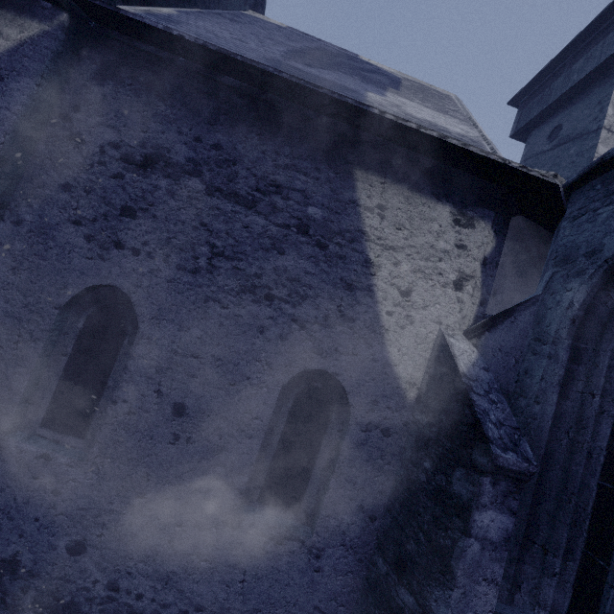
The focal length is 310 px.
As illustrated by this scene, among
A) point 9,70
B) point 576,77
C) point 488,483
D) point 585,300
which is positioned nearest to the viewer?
point 488,483

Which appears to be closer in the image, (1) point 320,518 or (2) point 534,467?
(2) point 534,467

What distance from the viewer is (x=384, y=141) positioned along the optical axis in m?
4.21

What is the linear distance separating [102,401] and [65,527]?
4.75 feet

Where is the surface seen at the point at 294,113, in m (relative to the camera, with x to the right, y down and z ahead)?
(-0.18, -2.61, 4.15)

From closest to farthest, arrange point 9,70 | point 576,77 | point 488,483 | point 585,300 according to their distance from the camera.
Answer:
point 488,483, point 585,300, point 9,70, point 576,77

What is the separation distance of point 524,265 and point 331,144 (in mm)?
4067

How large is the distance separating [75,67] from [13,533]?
581cm

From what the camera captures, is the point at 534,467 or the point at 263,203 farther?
the point at 263,203

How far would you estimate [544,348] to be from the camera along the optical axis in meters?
3.53

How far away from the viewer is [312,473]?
4.07 metres

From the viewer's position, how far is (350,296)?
159 inches

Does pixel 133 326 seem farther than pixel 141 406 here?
Yes

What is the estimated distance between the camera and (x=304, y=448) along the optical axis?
4086mm

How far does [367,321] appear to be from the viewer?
4.04 meters

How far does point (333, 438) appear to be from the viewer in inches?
162

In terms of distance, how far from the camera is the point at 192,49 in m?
3.74

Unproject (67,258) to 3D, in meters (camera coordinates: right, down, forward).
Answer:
(-2.99, -0.61, 3.84)

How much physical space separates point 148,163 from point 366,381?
4006 mm

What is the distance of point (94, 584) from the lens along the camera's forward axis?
11.9ft

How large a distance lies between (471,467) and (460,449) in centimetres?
19

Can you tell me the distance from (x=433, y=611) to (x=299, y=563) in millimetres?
1566

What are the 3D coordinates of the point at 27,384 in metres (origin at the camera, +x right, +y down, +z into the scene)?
(-3.39, 0.94, 3.72)
